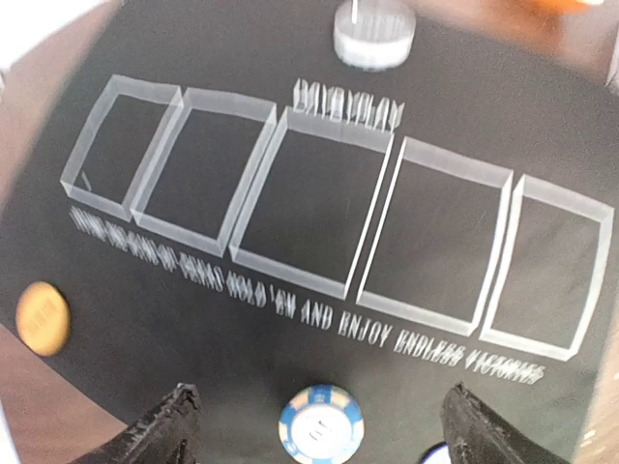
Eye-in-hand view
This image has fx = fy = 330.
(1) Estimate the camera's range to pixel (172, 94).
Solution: 20.4cm
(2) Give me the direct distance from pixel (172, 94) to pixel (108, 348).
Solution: 18.1cm
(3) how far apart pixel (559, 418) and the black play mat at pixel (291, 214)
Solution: 21.2cm
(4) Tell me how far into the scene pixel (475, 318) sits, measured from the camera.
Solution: 16.4cm
